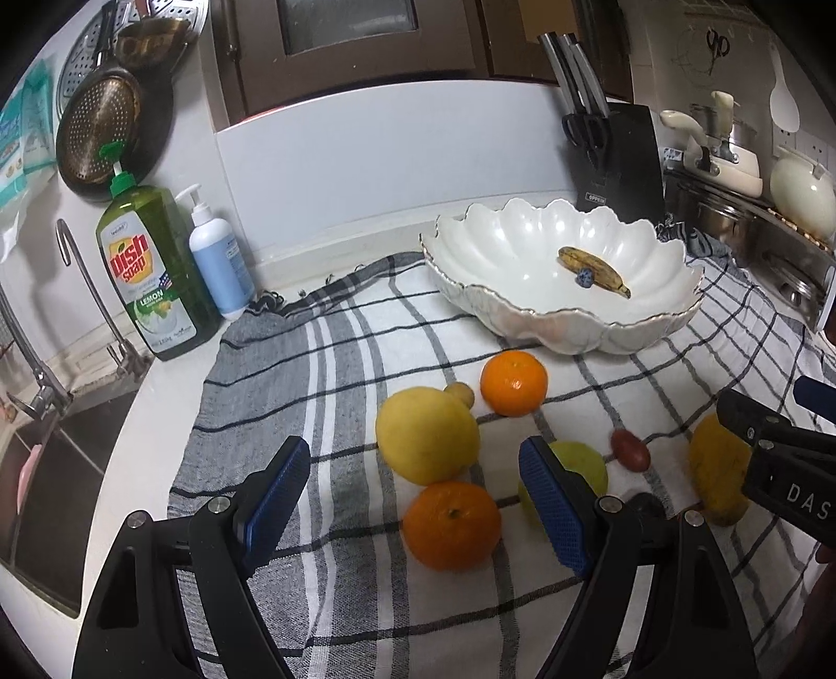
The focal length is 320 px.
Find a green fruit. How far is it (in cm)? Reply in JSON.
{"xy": [587, 464], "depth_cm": 13.0}
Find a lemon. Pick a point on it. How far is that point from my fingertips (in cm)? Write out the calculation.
Where the fingertips would meet: at (413, 438), depth ≈ 13.1 cm
Lemon: at (427, 434), depth ≈ 15.3 cm
Ahead = object depth − fingertip depth = 15.3 − 13.1 = 2.2 cm
Right of the fingertips ≈ 0.7 cm
Down from the fingertips ≈ 0.4 cm
Total distance = √(ahead² + right² + down²) = √(2.2² + 0.7² + 0.4²) = 2.3 cm
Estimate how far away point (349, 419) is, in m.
0.23
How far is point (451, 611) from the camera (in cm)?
12.0
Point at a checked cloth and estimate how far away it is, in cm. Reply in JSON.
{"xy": [344, 340], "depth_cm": 30.5}
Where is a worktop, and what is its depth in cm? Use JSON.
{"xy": [156, 412], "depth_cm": 26.6}
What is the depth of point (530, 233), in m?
0.37
